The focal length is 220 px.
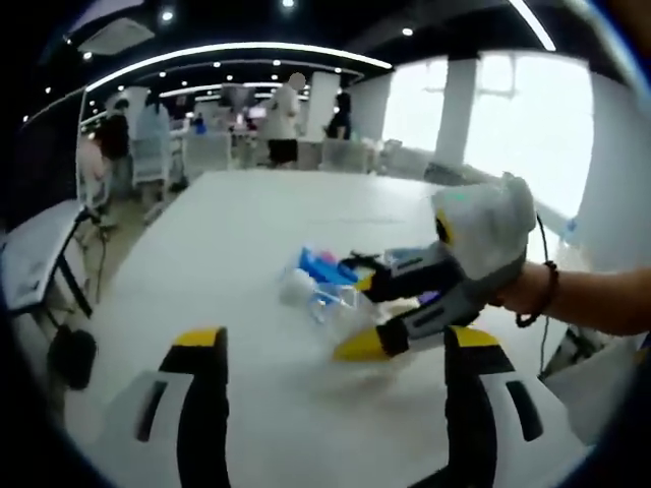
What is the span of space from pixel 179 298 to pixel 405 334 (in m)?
0.318

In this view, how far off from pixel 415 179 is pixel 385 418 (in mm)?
2753

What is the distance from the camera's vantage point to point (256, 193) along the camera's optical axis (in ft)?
2.292

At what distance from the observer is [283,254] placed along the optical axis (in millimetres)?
414

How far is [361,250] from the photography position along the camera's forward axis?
46.4cm

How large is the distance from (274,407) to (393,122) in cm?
462.9

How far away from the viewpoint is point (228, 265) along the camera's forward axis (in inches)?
14.01

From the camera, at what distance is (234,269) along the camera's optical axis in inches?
13.74

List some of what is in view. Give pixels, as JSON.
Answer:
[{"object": "dark bead bracelet", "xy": [547, 296]}]

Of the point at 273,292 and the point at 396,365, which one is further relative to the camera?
the point at 273,292

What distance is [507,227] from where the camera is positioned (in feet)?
0.362

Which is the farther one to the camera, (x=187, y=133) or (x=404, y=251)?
(x=187, y=133)

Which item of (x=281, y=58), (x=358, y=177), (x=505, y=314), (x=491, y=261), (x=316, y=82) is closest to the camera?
(x=491, y=261)

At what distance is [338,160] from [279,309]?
1.918 metres

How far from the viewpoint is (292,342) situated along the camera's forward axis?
247mm

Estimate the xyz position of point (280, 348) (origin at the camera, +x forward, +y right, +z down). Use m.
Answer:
(0.236, -0.066, 0.135)

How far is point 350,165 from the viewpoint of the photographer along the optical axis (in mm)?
2003

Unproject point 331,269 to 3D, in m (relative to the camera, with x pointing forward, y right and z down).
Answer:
(0.345, -0.005, 0.050)
